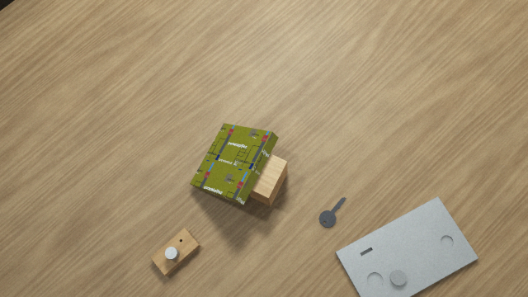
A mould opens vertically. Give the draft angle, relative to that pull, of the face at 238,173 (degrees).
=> 54°
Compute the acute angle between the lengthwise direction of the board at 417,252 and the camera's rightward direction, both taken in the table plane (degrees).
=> 27°
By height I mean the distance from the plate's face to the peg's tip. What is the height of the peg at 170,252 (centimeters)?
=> 1.8 centimeters
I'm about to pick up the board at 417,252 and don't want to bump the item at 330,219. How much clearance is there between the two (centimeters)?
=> 3.3 centimeters
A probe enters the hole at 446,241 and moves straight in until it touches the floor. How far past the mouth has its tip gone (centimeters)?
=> 0.3 centimeters
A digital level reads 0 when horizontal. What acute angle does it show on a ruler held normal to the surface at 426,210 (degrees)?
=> 90°
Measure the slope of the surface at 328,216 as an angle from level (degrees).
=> 0°
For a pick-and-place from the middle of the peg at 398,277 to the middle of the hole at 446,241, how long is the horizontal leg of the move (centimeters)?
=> 8.5 centimeters
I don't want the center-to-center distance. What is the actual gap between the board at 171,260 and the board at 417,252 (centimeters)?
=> 18.8 centimeters
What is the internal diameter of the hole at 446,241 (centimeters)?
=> 1.7 centimeters
